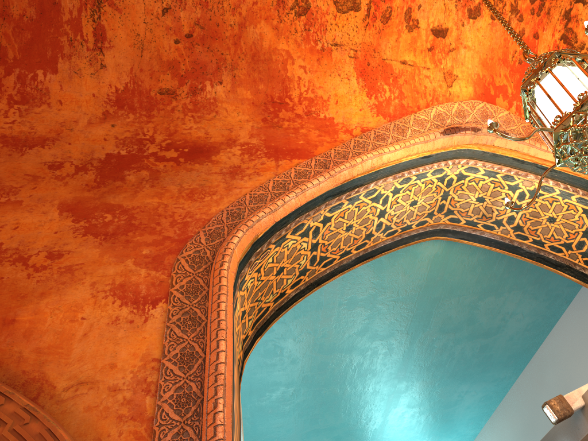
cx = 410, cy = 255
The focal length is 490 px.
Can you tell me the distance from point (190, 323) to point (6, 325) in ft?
2.53

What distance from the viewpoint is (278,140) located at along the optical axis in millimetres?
3545

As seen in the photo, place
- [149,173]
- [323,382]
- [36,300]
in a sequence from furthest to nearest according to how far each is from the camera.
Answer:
1. [323,382]
2. [149,173]
3. [36,300]

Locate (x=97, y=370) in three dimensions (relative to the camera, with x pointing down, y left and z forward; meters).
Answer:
(0.51, 1.37, 2.15)

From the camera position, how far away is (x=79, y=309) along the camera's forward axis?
2325 mm

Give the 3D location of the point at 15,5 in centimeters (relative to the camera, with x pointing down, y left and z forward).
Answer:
(-163, 261, 319)

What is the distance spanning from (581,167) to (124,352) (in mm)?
2525

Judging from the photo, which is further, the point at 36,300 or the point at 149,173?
the point at 149,173

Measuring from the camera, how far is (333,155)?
353 cm

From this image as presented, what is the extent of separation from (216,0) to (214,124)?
3.01 feet

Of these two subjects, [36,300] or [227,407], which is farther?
[36,300]

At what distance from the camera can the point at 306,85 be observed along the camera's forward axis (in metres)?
3.75

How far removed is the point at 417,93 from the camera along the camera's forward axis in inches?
159

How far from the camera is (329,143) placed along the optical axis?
3.67 metres

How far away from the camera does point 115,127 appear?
10.6 ft

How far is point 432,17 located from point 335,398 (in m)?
5.12

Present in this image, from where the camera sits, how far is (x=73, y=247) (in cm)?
256

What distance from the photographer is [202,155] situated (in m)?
3.27

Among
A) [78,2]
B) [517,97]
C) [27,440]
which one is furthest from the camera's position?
[517,97]

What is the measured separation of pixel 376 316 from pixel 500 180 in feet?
7.44

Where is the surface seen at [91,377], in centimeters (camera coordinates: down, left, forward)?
(53, 138, 212)

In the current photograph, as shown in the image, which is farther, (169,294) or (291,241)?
(291,241)

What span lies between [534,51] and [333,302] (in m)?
3.16
